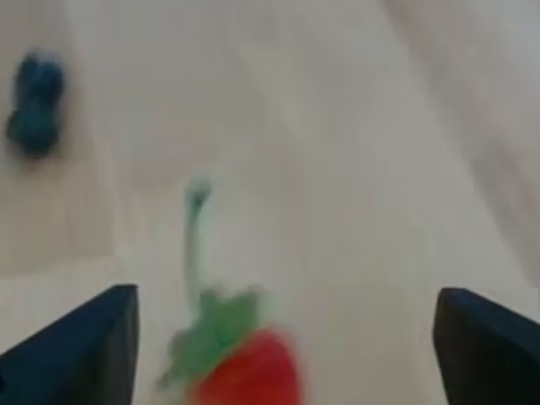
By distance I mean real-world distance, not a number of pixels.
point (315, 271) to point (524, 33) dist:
105mm
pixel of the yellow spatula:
yellow spatula not found
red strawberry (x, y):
(246, 395)
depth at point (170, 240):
165mm
